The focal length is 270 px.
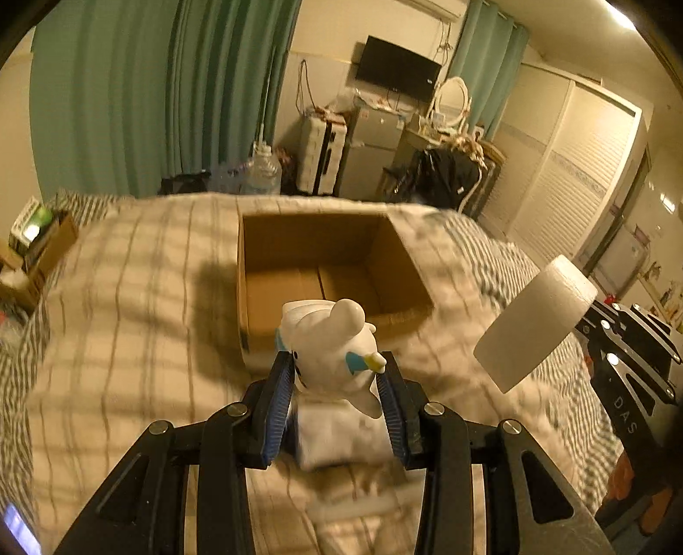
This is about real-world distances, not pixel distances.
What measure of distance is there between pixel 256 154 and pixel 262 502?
175.9cm

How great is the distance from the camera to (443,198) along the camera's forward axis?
1.425 metres

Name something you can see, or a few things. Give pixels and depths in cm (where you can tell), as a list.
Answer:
- water jug (261, 168)
- checked blanket (126, 320): 23.7 cm

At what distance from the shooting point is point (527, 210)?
83.40 inches

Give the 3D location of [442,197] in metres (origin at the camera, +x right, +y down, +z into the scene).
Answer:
(0.584, -0.466, 1.424)

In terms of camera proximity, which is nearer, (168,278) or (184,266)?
(168,278)

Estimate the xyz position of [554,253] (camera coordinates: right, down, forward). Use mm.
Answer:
(1973, -253, 1908)

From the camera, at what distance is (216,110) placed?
1.687 meters

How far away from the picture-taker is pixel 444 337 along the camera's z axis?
1.185 feet

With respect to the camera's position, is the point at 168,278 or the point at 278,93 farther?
the point at 278,93

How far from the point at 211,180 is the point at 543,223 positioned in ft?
9.376

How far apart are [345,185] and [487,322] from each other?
188.7cm

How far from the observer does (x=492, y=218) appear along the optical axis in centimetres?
252.4

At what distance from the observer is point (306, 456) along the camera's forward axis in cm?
20.0

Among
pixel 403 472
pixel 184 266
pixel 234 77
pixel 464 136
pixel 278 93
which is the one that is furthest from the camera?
pixel 278 93

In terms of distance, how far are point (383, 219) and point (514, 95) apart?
3.044 m

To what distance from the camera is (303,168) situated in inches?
73.53

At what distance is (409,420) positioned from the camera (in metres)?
0.074
